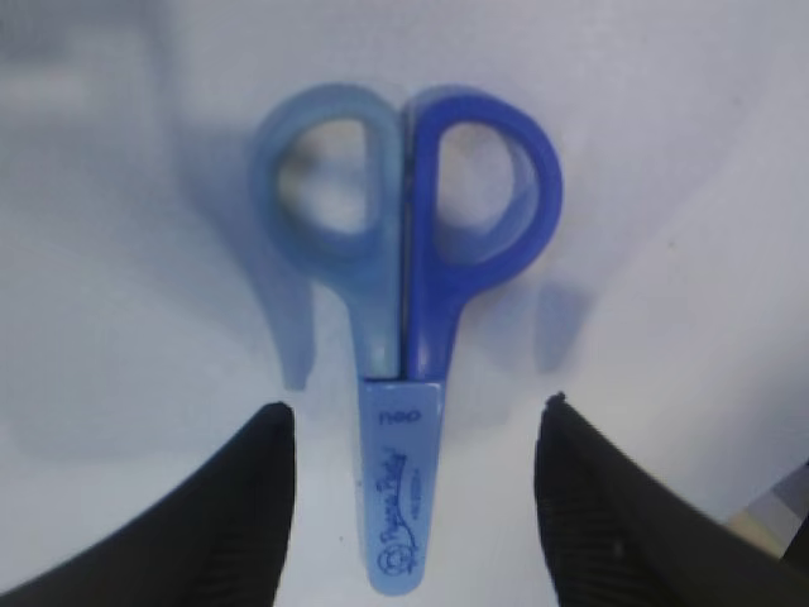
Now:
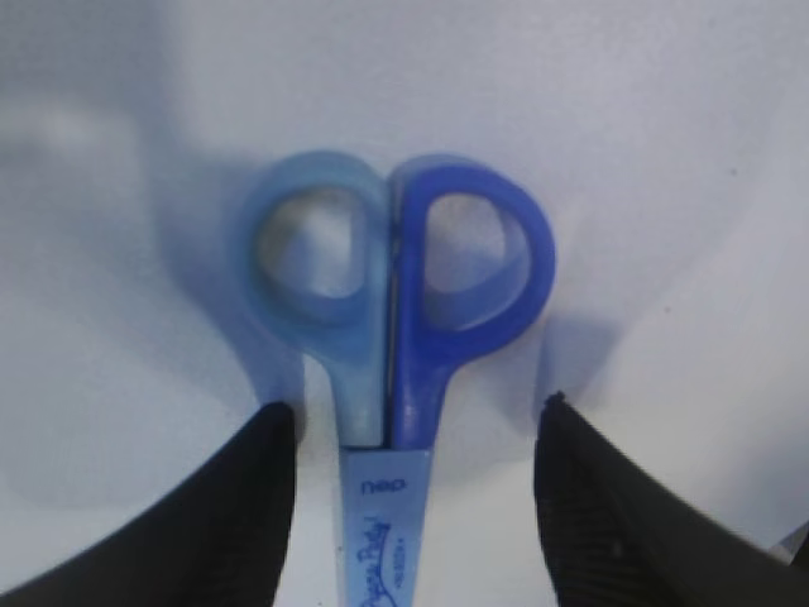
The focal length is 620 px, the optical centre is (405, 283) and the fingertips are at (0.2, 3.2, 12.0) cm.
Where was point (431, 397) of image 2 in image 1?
[444, 331]
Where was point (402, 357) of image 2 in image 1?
[416, 289]
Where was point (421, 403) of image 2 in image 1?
[434, 336]
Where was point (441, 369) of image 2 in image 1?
[453, 302]
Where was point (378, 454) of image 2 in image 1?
[395, 386]
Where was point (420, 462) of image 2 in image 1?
[434, 394]
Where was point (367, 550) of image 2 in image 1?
[385, 481]
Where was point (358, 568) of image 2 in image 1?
[377, 500]
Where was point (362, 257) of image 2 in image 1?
[377, 190]
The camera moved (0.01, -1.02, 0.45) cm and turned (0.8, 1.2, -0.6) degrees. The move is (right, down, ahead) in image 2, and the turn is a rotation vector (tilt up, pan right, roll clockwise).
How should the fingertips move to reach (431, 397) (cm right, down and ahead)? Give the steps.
In image 1: (444, 331)
Lens distortion: small
Corrected for the turn = (444, 331) rotated by (-0.8, -1.2, 0.6) degrees = (430, 340)
Shift in y = 340 - 397 = -57 px
Pixels from centre = 340 - 283 = 57 px
Depth = (focal length * move down - pixels from centre * move ahead) / shift = (620 * (-1.02) - 57 * 0.45) / (-57) = (-632.4 - 25.65) / (-57) = -658.05 / (-57) = 11.5 cm
Right of the camera = (x - centre x) * depth / focal length = (431 - 405) * 11.5 / 620 = 0.5 cm
Down from the camera = (y - centre y) * depth / focal length = (397 - 283) * 11.5 / 620 = 2.1 cm
Offset = (right, down, depth) - fingertips = (0.5, 2.1, 11.5) - (0.2, 3.2, 12.0) = (0.3, -1.1, -0.5) cm
Between the fingers? maybe
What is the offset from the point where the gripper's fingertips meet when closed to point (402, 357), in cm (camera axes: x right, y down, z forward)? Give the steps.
In image 1: (416, 289)
Lens distortion: small
Corrected for the turn = (416, 289) rotated by (-0.8, -1.2, 0.6) degrees = (403, 298)
Shift in y = 298 - 357 = -59 px
Pixels from centre = 298 - 283 = 15 px
Depth = (focal length * move down - pixels from centre * move ahead) / shift = (620 * (-1.02) - 15 * 0.45) / (-59) = (-632.4 - 6.75) / (-59) = -639.15 / (-59) = 10.8 cm
Right of the camera = (x - centre x) * depth / focal length = (402 - 405) * 10.8 / 620 = -0.1 cm
Down from the camera = (y - centre y) * depth / focal length = (357 - 283) * 10.8 / 620 = 1.3 cm
Offset = (right, down, depth) - fingertips = (-0.1, 1.3, 10.8) - (0.2, 3.2, 12.0) = (-0.3, -1.9, -1.2) cm
Between the fingers? no
